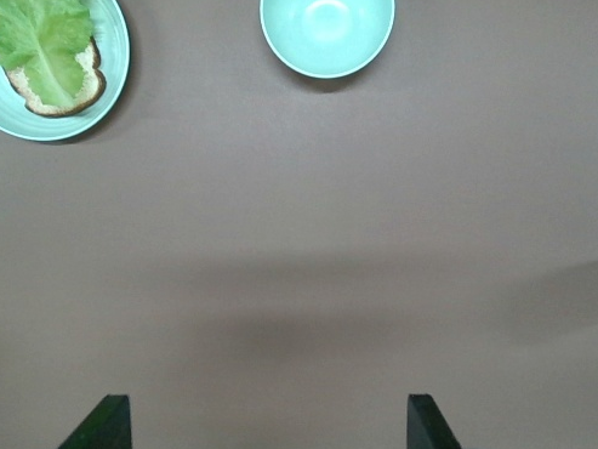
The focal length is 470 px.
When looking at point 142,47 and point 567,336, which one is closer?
point 142,47

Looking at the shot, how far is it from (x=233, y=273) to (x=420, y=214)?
23.0 centimetres

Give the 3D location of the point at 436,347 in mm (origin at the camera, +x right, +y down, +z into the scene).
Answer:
(167, 150, 570)

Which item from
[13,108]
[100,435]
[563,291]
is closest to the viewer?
[100,435]

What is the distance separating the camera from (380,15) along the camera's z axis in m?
0.487

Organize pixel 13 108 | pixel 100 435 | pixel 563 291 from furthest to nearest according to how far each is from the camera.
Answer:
pixel 563 291, pixel 13 108, pixel 100 435

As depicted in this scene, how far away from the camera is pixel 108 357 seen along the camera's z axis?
575mm

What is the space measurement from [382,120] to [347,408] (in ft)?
1.152

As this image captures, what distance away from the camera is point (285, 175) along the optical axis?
0.543 meters

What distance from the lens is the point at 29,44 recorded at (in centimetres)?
49.3

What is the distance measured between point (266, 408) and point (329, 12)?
470 millimetres

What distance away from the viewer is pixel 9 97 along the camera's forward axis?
52.5 centimetres

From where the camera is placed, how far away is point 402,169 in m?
0.541

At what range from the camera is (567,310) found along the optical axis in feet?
1.845

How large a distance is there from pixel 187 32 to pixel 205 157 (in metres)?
0.139

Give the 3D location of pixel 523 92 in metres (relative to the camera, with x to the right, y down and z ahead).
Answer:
(0.253, -0.149, 0.528)

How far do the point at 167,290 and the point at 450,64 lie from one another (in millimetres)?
418

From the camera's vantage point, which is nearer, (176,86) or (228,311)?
(176,86)

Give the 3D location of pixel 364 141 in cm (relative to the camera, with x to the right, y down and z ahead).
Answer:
(7.5, -9.5, 53.8)

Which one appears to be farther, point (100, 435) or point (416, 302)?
point (416, 302)

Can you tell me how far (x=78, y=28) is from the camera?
50.1 centimetres

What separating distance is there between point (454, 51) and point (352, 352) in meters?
0.368

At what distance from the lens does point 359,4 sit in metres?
0.502
